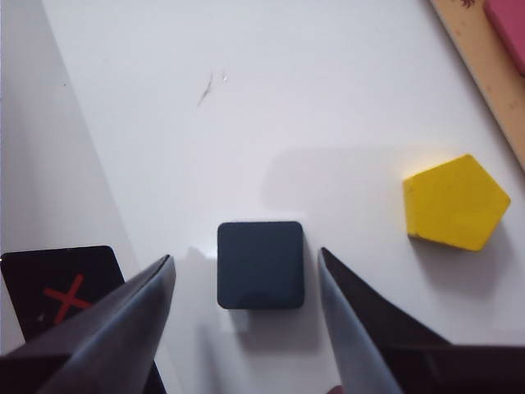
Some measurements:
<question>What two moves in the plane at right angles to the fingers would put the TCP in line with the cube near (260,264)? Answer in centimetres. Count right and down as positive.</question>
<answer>[0.6, 0.1]</answer>
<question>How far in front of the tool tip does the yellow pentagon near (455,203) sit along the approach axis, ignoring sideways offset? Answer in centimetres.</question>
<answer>0.6</answer>
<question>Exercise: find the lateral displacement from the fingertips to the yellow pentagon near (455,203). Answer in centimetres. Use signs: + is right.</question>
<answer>7.6</answer>
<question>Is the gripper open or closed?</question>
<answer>Open</answer>
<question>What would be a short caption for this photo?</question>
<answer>Gripper fingers around a dark block</answer>
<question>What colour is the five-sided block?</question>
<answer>Yellow</answer>
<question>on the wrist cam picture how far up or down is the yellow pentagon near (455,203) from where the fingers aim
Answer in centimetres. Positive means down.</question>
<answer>-2.1</answer>
